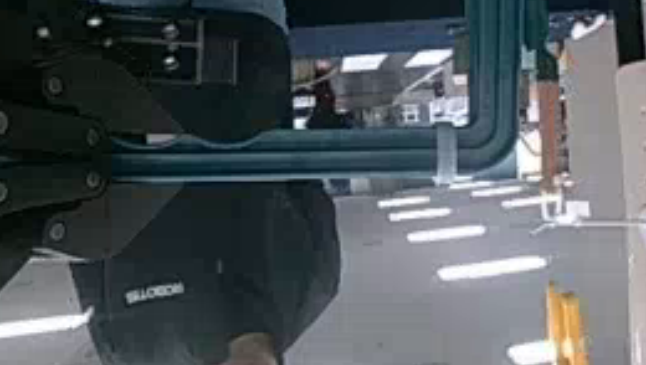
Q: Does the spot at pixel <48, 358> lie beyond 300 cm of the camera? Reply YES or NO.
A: YES
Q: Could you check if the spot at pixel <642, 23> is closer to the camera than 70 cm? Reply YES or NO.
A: YES
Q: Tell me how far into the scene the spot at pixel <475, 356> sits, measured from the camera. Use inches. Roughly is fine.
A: 144 in
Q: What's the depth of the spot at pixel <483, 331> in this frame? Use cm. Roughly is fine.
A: 383 cm
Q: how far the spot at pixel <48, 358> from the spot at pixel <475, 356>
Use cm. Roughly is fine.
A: 284 cm
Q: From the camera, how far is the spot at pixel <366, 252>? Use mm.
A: 4661 mm
